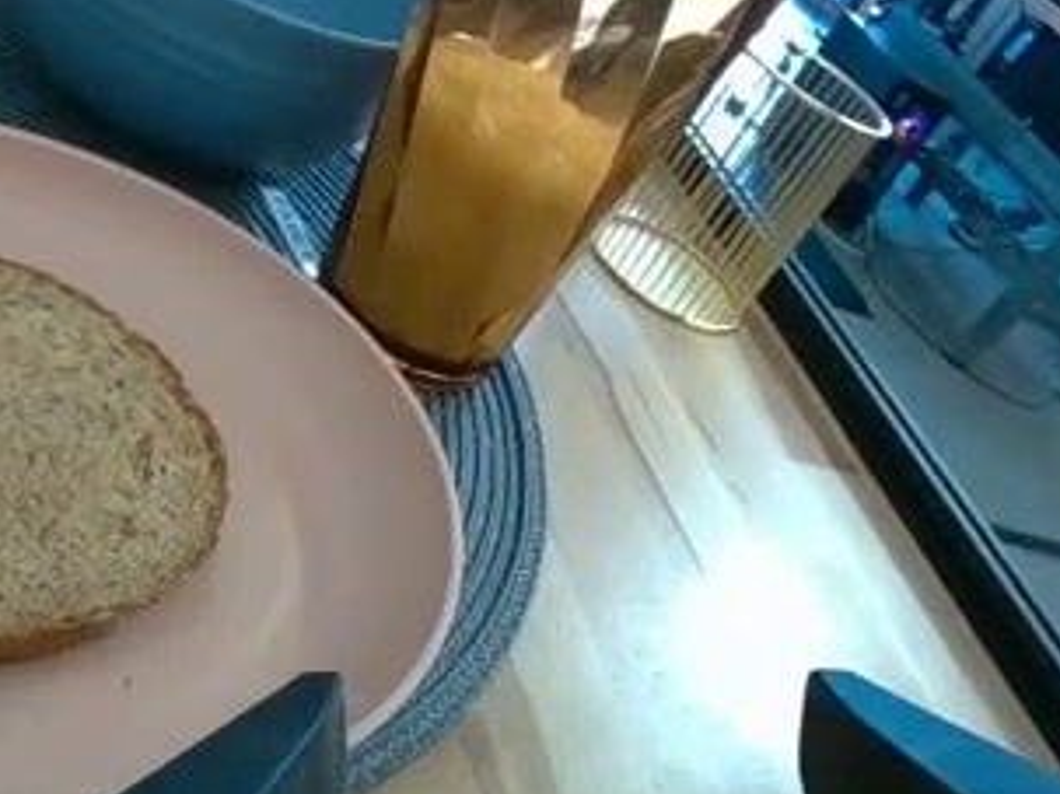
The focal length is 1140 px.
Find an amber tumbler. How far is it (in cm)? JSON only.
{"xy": [589, 15], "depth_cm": 27.9}
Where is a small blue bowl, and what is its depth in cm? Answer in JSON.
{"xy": [225, 43], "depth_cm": 31.6}
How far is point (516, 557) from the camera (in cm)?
30.0
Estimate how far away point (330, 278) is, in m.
0.35
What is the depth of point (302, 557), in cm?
25.5
